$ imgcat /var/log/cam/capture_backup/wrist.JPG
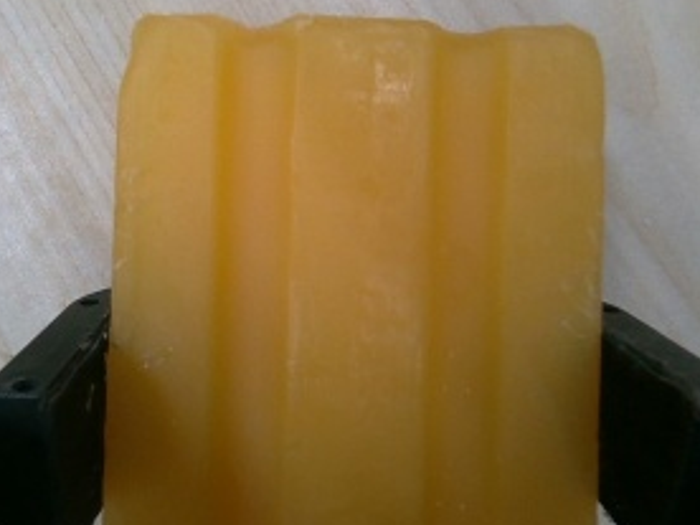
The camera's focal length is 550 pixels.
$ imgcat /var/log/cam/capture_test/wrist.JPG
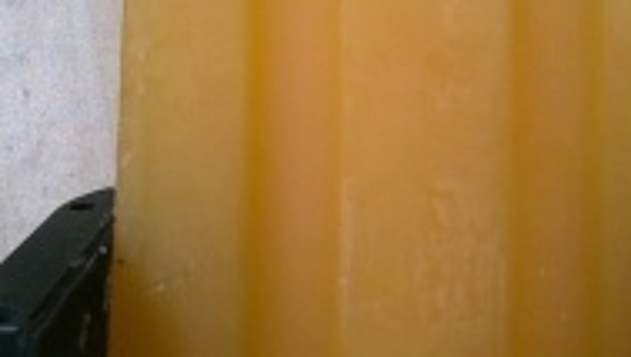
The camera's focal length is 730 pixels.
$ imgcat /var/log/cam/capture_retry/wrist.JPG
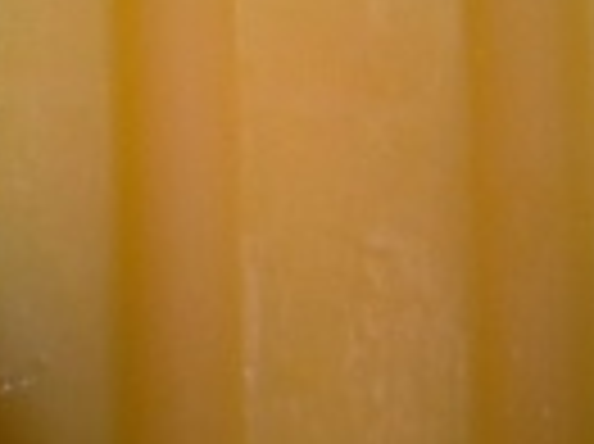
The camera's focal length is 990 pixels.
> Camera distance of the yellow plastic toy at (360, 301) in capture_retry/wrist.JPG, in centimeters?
7.8 centimetres.
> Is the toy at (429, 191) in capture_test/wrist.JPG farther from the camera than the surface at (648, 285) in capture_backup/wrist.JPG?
No.
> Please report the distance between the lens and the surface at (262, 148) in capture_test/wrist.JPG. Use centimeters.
8.1 centimetres.
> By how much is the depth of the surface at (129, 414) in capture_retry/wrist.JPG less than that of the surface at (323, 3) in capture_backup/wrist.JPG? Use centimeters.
3.5 centimetres.
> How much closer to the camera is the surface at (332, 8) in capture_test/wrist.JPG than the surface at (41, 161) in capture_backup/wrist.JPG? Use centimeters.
2.5 centimetres.
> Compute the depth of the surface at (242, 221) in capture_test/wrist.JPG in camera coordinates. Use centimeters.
8.0 centimetres.
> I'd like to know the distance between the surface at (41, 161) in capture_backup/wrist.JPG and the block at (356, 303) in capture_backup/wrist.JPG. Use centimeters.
7.4 centimetres.
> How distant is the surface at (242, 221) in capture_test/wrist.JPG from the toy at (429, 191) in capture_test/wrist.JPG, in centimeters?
2.1 centimetres.
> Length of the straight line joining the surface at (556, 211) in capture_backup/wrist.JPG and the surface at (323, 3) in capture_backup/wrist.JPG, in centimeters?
6.6 centimetres.
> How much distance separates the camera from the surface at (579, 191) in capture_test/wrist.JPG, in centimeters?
7.9 centimetres.
